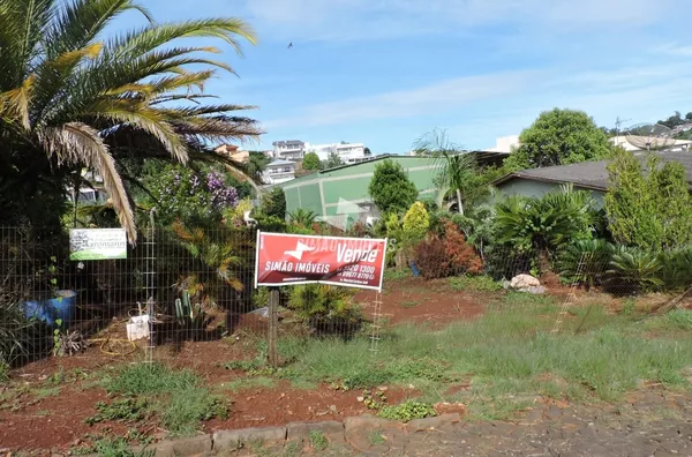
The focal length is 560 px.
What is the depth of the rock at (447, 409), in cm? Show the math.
Endpoints: (433, 408), (466, 408)
Actual span ≈ 31.7 cm
Span in the image = 466 - 433 = 33 px
Depth = focal length × actual span / span in the image = 560 × 31.7 / 33 = 537.9 cm
